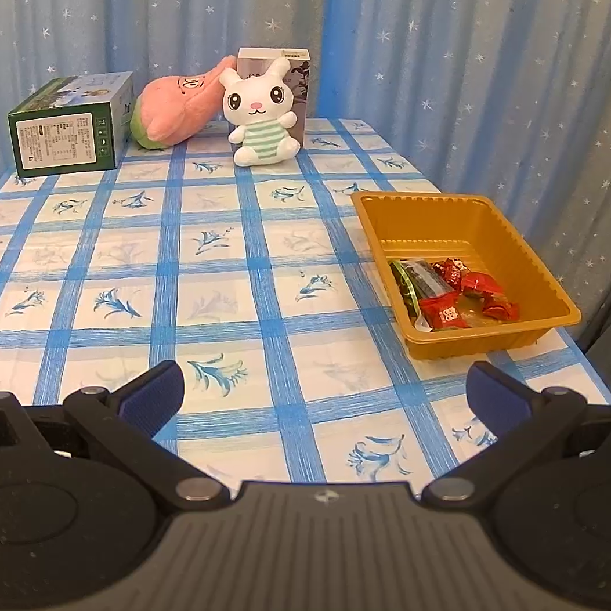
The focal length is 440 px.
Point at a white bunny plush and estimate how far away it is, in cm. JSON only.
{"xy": [257, 103], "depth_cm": 69.3}
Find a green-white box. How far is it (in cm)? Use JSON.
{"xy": [74, 124], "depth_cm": 63.0}
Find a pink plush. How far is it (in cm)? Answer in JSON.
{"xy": [174, 108], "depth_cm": 72.6}
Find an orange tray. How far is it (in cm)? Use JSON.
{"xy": [406, 226], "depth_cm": 60.3}
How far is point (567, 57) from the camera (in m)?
0.922
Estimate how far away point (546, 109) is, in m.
1.016
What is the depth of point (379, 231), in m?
0.599
